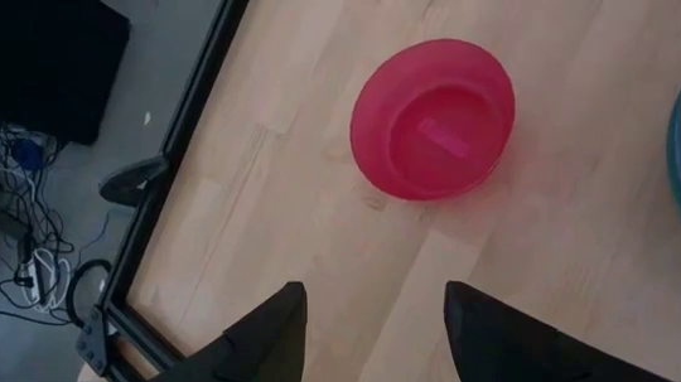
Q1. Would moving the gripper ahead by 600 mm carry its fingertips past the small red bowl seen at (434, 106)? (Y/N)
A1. Y

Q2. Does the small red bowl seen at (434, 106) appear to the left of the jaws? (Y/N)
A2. N

